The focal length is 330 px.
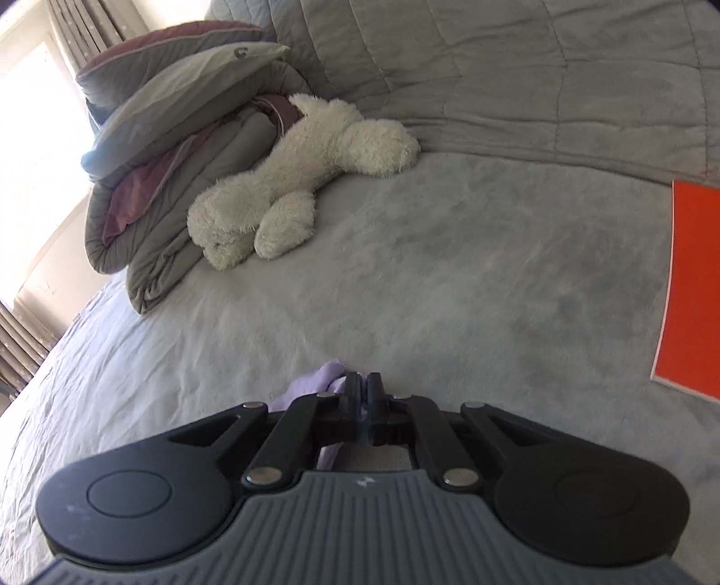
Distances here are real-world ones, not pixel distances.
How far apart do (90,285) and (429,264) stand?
2.512 m

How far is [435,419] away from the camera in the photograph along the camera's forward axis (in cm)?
8.1

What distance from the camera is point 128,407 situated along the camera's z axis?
1.062 ft

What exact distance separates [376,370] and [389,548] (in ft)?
0.551

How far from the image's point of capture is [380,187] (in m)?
0.355

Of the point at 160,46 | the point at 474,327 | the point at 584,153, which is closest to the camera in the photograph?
the point at 474,327

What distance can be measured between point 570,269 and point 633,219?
68mm

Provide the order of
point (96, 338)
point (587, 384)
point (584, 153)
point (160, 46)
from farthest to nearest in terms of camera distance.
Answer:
point (96, 338)
point (160, 46)
point (584, 153)
point (587, 384)

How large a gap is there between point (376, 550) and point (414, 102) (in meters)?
0.453

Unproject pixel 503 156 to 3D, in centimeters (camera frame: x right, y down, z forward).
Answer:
(13.7, -13.9, 28.5)

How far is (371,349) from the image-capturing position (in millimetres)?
218

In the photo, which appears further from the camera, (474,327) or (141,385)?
(141,385)

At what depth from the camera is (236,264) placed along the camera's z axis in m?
0.427

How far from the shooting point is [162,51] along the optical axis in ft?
1.334

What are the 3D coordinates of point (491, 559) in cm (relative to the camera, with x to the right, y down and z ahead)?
(1.8, 3.7, 3.4)

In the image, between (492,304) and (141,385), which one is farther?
(141,385)

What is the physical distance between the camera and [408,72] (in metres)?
0.380

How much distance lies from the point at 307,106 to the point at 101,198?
0.391 m

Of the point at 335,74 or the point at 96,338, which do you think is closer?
the point at 335,74

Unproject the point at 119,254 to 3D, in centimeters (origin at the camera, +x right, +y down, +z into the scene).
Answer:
(-43.2, -8.1, 47.9)

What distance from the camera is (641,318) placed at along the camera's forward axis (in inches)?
5.30

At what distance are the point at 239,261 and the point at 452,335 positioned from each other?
1.071 feet

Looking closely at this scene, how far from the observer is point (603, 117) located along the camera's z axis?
19.2 cm
